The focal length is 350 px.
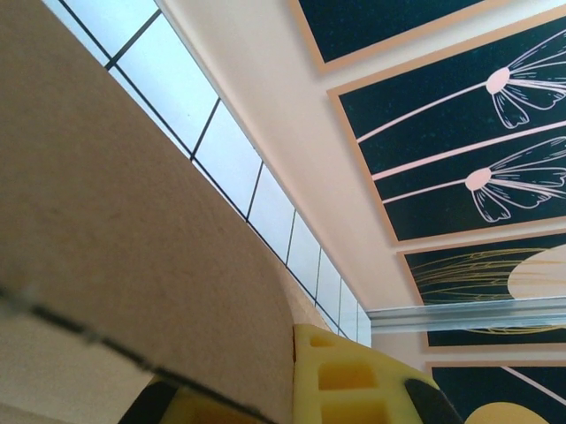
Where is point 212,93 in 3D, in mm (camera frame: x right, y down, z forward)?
(-74, -130, 376)

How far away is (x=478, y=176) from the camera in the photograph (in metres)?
0.476

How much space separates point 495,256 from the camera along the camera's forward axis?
605mm

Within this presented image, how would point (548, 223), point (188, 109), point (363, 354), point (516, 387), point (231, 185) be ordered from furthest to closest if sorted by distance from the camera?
point (516, 387) → point (548, 223) → point (231, 185) → point (188, 109) → point (363, 354)

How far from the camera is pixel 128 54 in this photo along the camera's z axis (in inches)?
10.99

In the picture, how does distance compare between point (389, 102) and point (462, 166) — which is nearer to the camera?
point (389, 102)

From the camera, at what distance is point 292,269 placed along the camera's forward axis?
470 mm

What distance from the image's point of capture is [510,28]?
1.096 feet

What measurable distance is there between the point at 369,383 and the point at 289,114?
405mm

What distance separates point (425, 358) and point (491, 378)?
0.401 ft

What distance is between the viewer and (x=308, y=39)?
0.367 m

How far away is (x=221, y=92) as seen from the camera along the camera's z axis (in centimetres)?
40.2

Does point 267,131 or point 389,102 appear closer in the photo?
point 389,102

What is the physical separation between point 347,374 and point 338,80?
1.242ft

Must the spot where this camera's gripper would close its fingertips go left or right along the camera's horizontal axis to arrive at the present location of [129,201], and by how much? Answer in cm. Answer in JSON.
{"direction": "left", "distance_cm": 2.5}

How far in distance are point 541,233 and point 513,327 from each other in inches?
10.44

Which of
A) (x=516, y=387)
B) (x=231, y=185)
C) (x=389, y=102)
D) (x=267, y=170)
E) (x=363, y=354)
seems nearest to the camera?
(x=363, y=354)

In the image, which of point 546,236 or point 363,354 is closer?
point 363,354

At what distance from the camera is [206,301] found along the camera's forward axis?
5.9 centimetres

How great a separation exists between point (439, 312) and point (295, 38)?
0.654 meters

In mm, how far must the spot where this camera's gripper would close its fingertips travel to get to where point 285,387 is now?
32

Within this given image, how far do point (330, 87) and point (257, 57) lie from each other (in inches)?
3.50

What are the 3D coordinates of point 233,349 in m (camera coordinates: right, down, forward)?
(-0.008, 0.023, 0.059)

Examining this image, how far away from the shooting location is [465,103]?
0.398 metres

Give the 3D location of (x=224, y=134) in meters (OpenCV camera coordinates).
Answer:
(-0.063, -0.087, 0.384)

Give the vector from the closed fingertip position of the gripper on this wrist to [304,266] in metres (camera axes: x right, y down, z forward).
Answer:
(0.032, 0.042, 0.415)

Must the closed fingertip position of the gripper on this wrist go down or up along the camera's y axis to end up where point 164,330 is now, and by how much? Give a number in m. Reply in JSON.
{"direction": "up", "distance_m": 0.018}
